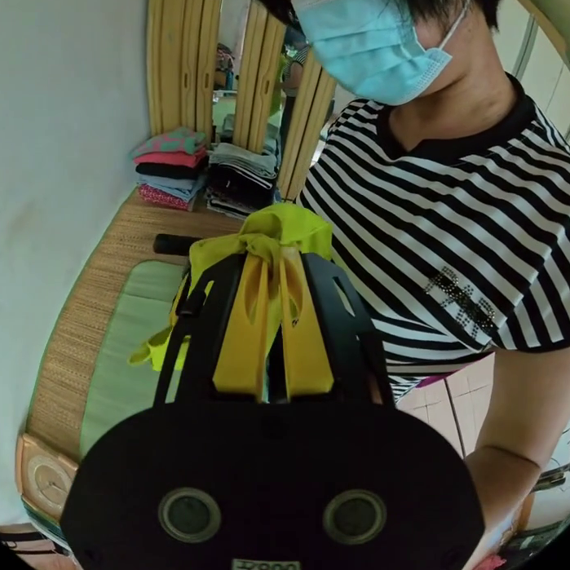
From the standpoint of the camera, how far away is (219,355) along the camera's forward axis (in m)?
0.072

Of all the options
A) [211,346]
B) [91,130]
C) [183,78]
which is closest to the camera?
[211,346]

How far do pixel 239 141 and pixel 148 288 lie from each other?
3.930ft

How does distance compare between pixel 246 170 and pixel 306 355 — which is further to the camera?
pixel 246 170

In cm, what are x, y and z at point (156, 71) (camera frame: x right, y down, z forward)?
(-81.6, -133.5, 89.5)

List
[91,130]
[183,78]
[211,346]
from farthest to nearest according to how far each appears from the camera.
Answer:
1. [183,78]
2. [91,130]
3. [211,346]

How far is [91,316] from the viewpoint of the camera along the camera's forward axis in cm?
87.8

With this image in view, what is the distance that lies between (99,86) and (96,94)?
0.147ft

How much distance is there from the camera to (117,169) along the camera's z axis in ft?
3.458

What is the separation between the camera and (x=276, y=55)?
0.979 metres

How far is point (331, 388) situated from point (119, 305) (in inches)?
47.64

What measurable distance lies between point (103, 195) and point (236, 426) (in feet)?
4.946

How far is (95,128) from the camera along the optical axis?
718 millimetres

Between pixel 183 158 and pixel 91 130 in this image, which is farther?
pixel 183 158

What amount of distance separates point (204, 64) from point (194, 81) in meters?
0.129

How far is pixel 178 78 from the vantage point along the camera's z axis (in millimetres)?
998

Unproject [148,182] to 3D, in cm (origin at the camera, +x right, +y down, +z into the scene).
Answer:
(-85.8, -62.5, 118.5)

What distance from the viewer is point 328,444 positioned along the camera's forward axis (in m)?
0.049

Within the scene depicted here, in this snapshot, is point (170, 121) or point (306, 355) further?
point (170, 121)

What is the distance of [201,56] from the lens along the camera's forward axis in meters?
0.900

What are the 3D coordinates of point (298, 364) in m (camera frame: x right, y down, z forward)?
(0.005, 0.026, 0.072)

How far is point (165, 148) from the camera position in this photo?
1.059m

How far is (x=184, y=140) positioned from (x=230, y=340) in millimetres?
1397
